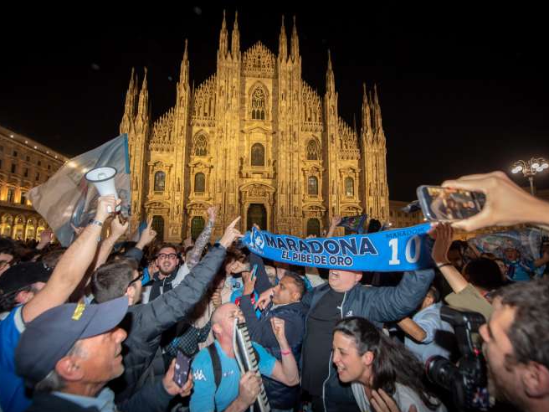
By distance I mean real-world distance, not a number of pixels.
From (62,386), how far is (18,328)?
52cm

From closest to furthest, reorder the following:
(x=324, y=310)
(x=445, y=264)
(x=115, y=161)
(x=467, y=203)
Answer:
(x=467, y=203) → (x=445, y=264) → (x=324, y=310) → (x=115, y=161)

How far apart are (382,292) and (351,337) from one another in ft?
2.71

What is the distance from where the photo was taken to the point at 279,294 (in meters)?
3.03

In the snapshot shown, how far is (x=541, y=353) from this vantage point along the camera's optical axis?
3.91 feet

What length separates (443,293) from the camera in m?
4.27

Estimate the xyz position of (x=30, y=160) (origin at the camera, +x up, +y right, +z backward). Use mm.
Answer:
(6159, -32851, -36010)

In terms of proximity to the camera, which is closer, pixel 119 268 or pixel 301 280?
pixel 119 268

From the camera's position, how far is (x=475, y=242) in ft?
20.1

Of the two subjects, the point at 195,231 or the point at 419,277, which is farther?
the point at 195,231

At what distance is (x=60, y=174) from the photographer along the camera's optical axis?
377cm

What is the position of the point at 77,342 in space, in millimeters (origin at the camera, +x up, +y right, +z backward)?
(-727, -1051, -1427)

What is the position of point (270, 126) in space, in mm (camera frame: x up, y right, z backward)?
(7337, -417, -25896)

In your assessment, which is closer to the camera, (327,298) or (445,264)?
(445,264)

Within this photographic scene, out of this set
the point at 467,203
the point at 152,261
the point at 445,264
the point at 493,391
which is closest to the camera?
the point at 467,203

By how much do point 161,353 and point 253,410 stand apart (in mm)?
1311

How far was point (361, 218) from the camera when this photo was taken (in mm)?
5621

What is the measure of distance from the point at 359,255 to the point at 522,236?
13.8 ft

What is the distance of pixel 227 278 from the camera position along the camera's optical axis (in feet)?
18.8

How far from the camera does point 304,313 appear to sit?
9.99 feet

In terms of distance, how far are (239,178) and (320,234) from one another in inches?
339

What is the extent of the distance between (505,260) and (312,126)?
888 inches

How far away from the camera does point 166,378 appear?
1821 mm
